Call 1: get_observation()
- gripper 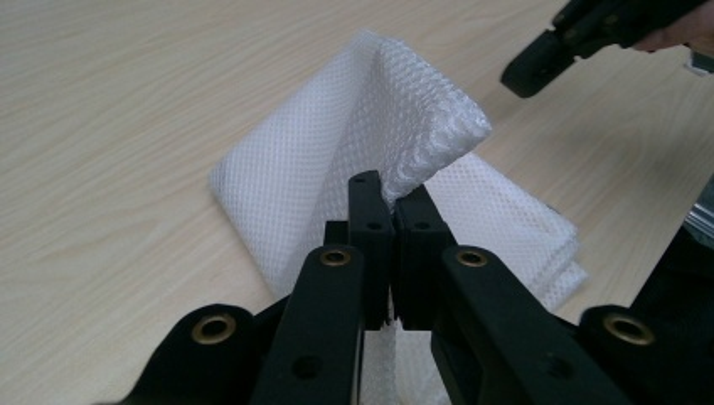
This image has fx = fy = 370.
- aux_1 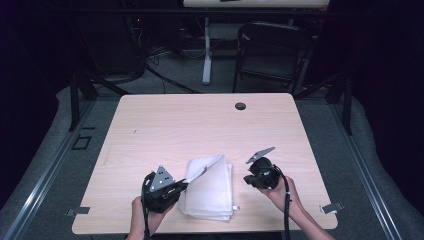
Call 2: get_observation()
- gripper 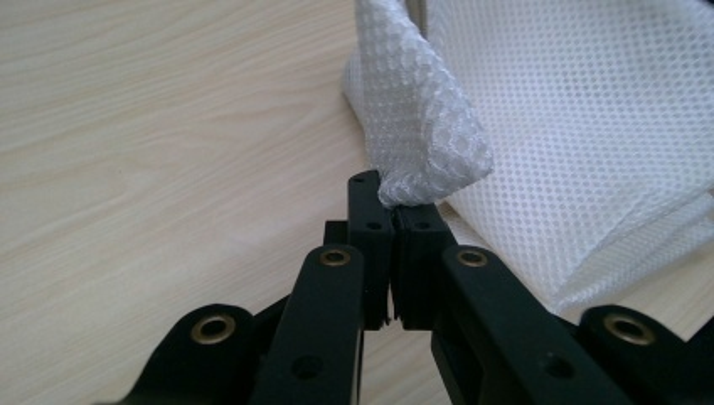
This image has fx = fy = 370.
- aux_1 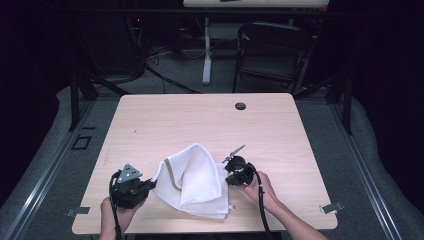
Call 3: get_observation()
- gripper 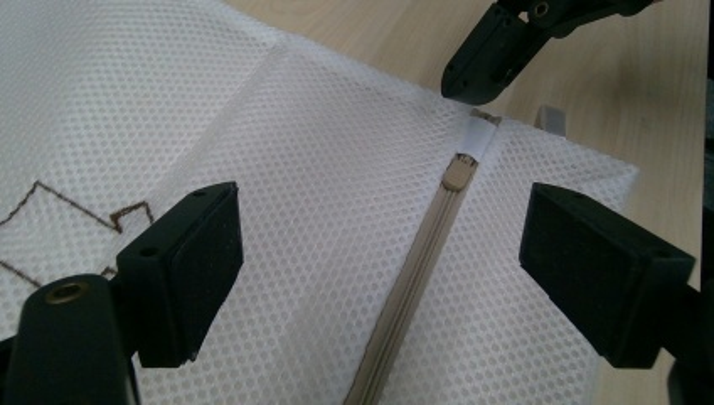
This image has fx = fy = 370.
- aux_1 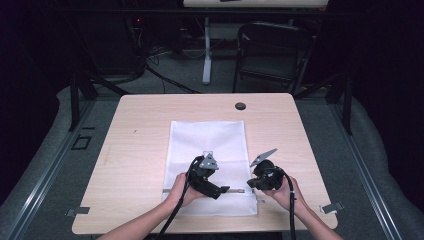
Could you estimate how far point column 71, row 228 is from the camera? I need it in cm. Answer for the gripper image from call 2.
19.5
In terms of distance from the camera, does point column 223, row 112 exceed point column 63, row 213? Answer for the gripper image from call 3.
Yep.
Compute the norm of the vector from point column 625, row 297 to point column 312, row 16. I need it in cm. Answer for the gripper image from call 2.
29.0
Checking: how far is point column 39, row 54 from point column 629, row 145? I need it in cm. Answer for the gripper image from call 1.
51.1
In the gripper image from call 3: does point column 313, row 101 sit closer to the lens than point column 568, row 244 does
Nope.
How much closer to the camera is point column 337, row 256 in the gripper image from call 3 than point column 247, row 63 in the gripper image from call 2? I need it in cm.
10.8
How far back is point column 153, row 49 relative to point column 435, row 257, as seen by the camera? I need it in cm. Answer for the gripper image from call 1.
25.1
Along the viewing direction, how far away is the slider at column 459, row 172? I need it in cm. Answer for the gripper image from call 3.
17.9
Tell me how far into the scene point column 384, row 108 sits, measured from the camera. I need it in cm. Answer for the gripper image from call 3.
19.4
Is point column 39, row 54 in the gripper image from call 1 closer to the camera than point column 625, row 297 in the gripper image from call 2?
Nope.
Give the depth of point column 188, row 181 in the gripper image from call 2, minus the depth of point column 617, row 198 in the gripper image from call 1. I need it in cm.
-4.5
